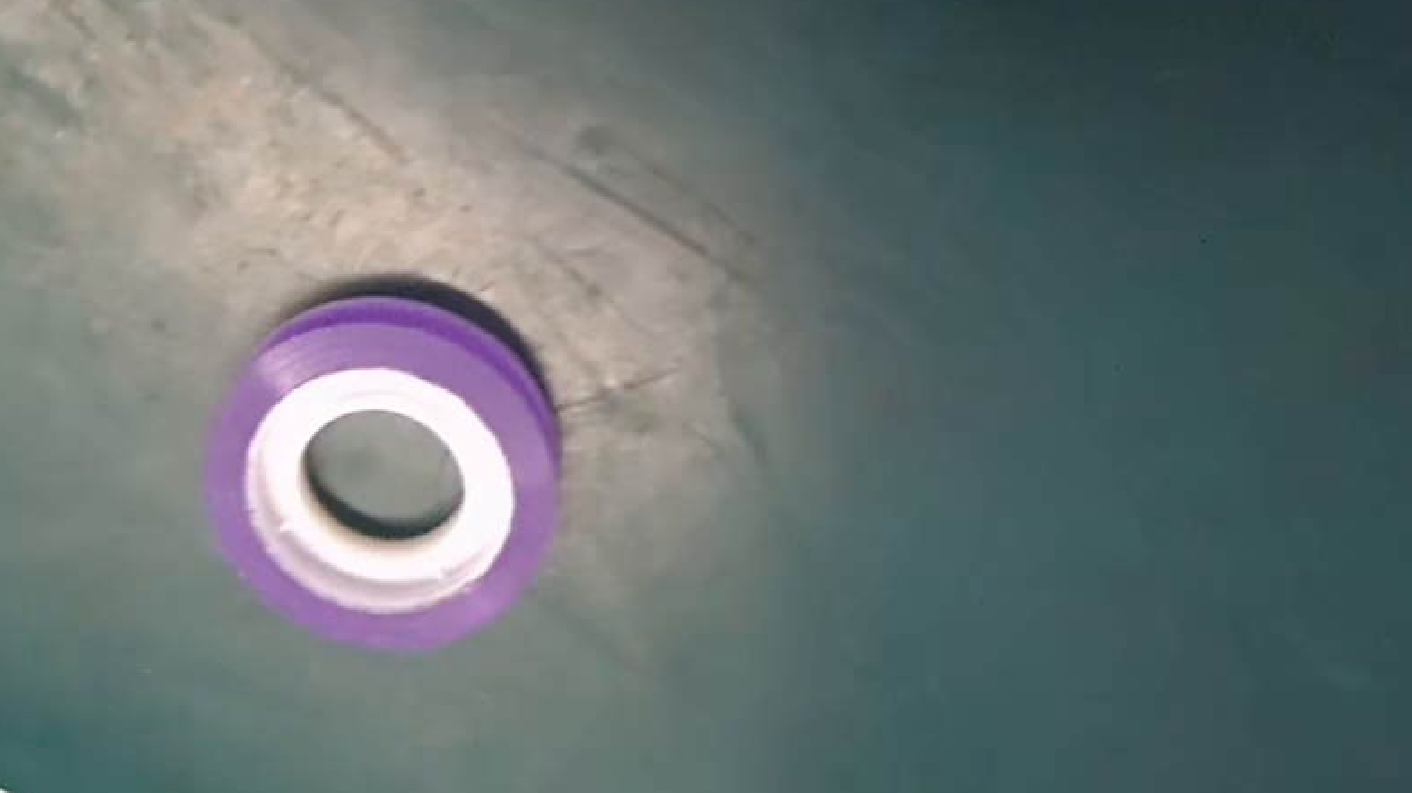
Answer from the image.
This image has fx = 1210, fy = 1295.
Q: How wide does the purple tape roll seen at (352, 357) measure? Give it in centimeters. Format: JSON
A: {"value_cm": 5.2}
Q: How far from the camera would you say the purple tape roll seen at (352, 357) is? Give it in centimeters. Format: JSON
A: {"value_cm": 17.4}
